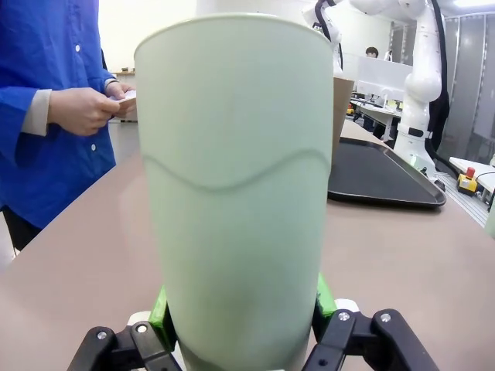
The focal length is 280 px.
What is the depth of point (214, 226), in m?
0.071
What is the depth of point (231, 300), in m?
0.078
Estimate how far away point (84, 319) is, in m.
0.159
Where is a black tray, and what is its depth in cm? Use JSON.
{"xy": [370, 174], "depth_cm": 46.6}
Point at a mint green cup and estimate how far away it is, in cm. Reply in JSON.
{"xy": [236, 110], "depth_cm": 6.2}
